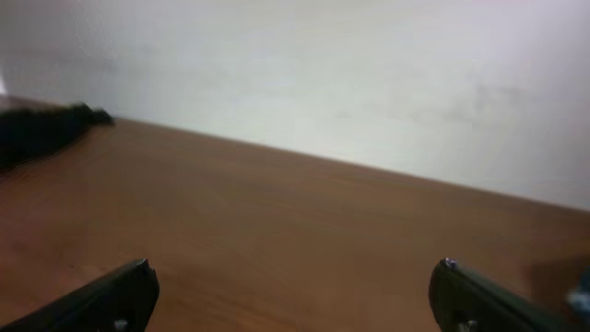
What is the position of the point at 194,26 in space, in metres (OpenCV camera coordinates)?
(-0.203, -0.286, 0.614)

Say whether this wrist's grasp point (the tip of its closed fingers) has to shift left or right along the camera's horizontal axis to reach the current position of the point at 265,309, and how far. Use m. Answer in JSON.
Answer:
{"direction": "left", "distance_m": 0.026}

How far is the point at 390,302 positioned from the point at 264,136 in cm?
44.0

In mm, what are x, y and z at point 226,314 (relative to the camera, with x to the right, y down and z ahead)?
(-64, 144, 287)

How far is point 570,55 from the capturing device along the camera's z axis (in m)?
0.458

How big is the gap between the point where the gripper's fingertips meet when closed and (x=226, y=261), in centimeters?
27.7

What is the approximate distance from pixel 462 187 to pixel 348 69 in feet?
1.030

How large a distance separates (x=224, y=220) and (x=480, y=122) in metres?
0.472

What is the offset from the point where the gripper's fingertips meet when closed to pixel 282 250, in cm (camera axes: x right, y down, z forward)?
(-1.2, 7.2, 28.1)

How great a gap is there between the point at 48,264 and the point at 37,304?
0.056 m

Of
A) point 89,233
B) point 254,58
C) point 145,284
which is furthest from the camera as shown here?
point 254,58

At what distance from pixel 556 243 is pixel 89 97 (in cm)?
101.6

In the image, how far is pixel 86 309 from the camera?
0.212ft

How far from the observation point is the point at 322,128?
0.622 meters

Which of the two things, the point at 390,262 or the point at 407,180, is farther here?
the point at 407,180

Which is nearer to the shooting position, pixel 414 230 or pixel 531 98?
pixel 414 230

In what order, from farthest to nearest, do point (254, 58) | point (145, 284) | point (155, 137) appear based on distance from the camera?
point (155, 137) → point (254, 58) → point (145, 284)

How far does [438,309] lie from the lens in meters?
0.090

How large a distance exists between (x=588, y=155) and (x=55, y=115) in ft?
3.359

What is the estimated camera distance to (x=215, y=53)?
2.046 feet

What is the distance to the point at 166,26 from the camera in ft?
2.072

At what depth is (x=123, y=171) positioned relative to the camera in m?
0.516

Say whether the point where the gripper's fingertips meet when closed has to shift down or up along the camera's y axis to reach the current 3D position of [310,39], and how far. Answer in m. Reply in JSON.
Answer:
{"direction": "up", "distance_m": 0.270}

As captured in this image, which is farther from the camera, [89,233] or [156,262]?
[89,233]

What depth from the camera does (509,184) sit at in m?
0.559

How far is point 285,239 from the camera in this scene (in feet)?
1.293

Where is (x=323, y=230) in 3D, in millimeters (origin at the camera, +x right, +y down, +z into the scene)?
(43, 91, 420)
